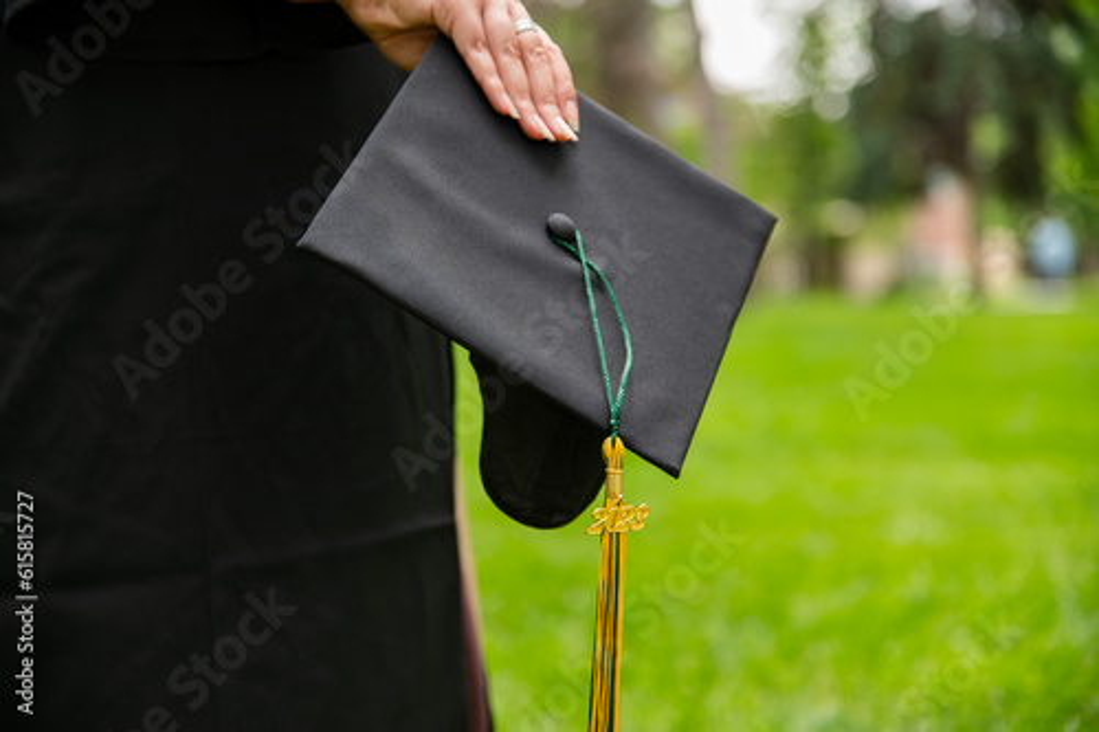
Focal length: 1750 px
[INFO] the gold tassel seen at x=612, y=588 depth: 978 millimeters
[INFO] range to the black mortarboard seen at x=530, y=289: 981 millimeters
[INFO] 3D distance between the gold tassel seen at x=612, y=588 and the black mortarboard seen at x=530, y=289: 173 millimeters
[INFO] the spot at x=592, y=394 ↔ the green cord loop seen at x=596, y=328 distance: 42 millimeters
[INFO] the green cord loop seen at x=596, y=328 observed depth: 982 millimeters
[INFO] the spot at x=592, y=394 z distance from camera: 962 millimeters
[INFO] camera depth of the spot at x=267, y=163: 1036 millimeters
